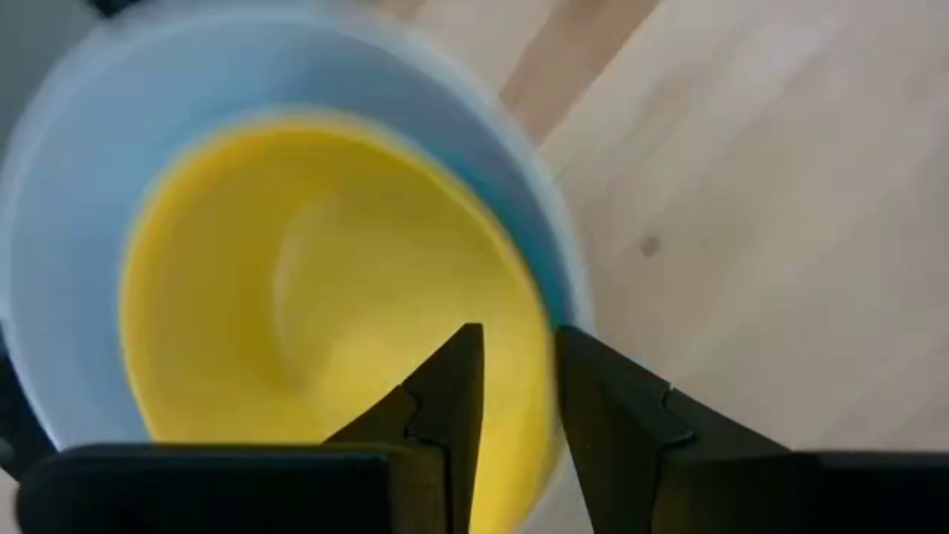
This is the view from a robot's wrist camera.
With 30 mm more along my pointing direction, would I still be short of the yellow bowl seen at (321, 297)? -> Yep.
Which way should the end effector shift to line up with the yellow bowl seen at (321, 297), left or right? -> Left.
